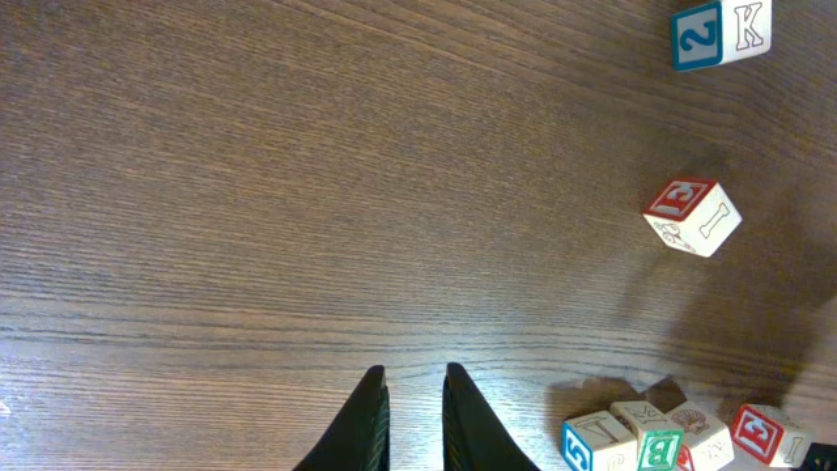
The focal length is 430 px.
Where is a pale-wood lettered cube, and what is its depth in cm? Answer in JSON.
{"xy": [693, 216], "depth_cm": 22.4}
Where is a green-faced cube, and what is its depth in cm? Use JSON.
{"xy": [658, 432], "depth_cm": 25.1}
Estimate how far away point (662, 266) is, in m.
0.264
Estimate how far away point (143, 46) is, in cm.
17.1
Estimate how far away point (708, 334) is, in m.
0.287
